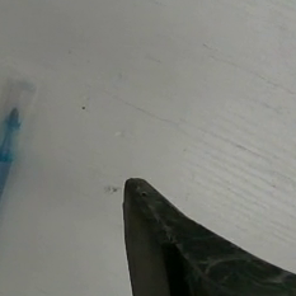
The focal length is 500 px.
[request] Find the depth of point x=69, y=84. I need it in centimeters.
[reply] Maybe 22.7 cm.
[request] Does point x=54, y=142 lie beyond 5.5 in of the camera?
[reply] Yes.
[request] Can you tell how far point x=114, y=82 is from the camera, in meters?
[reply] About 0.226 m.
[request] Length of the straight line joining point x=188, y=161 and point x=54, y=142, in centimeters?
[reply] I get 6.4 cm.
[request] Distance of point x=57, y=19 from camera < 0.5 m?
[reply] Yes.
